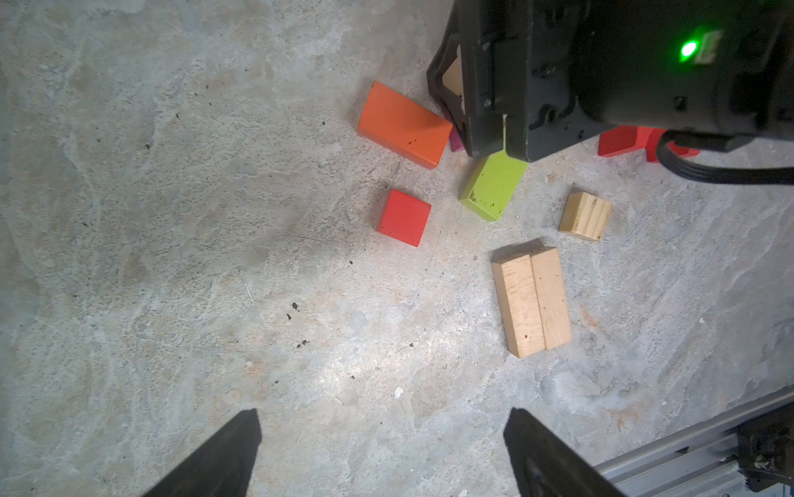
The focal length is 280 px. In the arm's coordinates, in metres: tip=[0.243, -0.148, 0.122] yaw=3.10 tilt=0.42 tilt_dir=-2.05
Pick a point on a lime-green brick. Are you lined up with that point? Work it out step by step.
Lime-green brick: at (497, 174)
Going straight down, the gripper lands at: (350, 323)
Error right in the picture ~ 0.106 m
Error up in the picture ~ 0.101 m
Picture right, in the arm's axes = (cos(yaw), sin(yaw)) = (cos(3.10), sin(3.10)) = (-0.999, 0.042)
Picture up, in the arm's axes = (-sin(yaw), cos(yaw)) = (-0.042, -0.999)
Move = error right * picture right + error up * picture up = 0.106 * (-0.999, 0.042) + 0.101 * (-0.042, -0.999) = (-0.110, -0.096) m
New position = tip + move = (0.243, -0.148) + (-0.110, -0.096) = (0.133, -0.244) m
Length of the move = sqrt((-0.110)**2 + (-0.096)**2) = 0.146 m
Lined up (within 0.02 m)? 0.146 >= 0.02, so no
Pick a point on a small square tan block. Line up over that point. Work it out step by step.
Small square tan block: at (585, 216)
Going straight down, the gripper lands at: (350, 323)
Error right in the picture ~ 0.185 m
Error up in the picture ~ 0.075 m
Picture right, in the arm's axes = (cos(yaw), sin(yaw)) = (cos(3.10), sin(3.10)) = (-0.999, 0.042)
Picture up, in the arm's axes = (-sin(yaw), cos(yaw)) = (-0.042, -0.999)
Move = error right * picture right + error up * picture up = 0.185 * (-0.999, 0.042) + 0.075 * (-0.042, -0.999) = (-0.188, -0.067) m
New position = tip + move = (0.243, -0.148) + (-0.188, -0.067) = (0.055, -0.215) m
Length of the move = sqrt((-0.188)**2 + (-0.067)**2) = 0.200 m
Lined up already (within 0.02 m)? 0.200 >= 0.02, so no
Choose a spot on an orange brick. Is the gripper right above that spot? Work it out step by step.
Orange brick: at (395, 123)
Going straight down, the gripper lands at: (350, 323)
Error right in the picture ~ 0.030 m
Error up in the picture ~ 0.130 m
Picture right, in the arm's axes = (cos(yaw), sin(yaw)) = (cos(3.10), sin(3.10)) = (-0.999, 0.042)
Picture up, in the arm's axes = (-sin(yaw), cos(yaw)) = (-0.042, -0.999)
Move = error right * picture right + error up * picture up = 0.030 * (-0.999, 0.042) + 0.130 * (-0.042, -0.999) = (-0.035, -0.129) m
New position = tip + move = (0.243, -0.148) + (-0.035, -0.129) = (0.208, -0.277) m
Length of the move = sqrt((-0.035)**2 + (-0.129)**2) = 0.134 m
Lined up (within 0.02 m)? 0.134 >= 0.02, so no
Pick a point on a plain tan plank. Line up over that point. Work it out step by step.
Plain tan plank: at (519, 307)
Going straight down, the gripper lands at: (350, 323)
Error right in the picture ~ 0.131 m
Error up in the picture ~ 0.008 m
Picture right, in the arm's axes = (cos(yaw), sin(yaw)) = (cos(3.10), sin(3.10)) = (-0.999, 0.042)
Picture up, in the arm's axes = (-sin(yaw), cos(yaw)) = (-0.042, -0.999)
Move = error right * picture right + error up * picture up = 0.131 * (-0.999, 0.042) + 0.008 * (-0.042, -0.999) = (-0.131, -0.002) m
New position = tip + move = (0.243, -0.148) + (-0.131, -0.002) = (0.112, -0.150) m
Length of the move = sqrt((-0.131)**2 + (-0.002)**2) = 0.131 m
Lined up already (within 0.02 m)? 0.131 >= 0.02, so no
